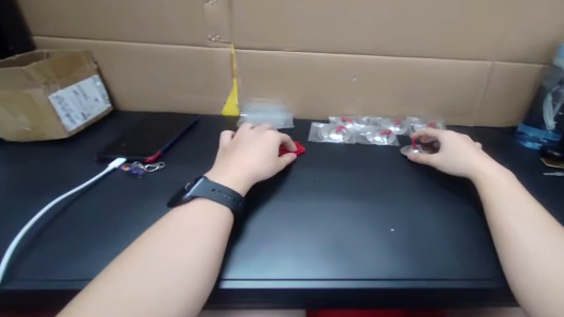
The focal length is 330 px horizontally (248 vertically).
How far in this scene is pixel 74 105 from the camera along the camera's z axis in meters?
0.58

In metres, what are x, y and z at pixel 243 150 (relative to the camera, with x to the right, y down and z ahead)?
(-0.042, -0.017, 0.431)

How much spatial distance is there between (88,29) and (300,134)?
0.41 meters

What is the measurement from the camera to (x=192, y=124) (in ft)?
2.09

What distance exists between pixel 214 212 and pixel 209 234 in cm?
2.7

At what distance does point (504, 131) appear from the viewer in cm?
59.6

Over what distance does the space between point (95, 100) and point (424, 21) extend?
579mm

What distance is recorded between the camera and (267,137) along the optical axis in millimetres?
447

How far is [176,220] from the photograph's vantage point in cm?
34.9

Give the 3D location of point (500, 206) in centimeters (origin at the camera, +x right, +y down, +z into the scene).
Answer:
(24.4, 7.2, 35.2)

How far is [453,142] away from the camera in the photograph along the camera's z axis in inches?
17.10

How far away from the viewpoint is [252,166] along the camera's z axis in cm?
41.0

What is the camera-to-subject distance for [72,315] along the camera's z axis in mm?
303

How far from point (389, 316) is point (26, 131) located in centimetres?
65.3

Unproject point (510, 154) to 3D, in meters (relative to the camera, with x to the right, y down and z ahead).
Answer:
(0.433, -0.006, 0.570)

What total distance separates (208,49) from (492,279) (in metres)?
0.58

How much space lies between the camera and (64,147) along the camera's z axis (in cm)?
60.8
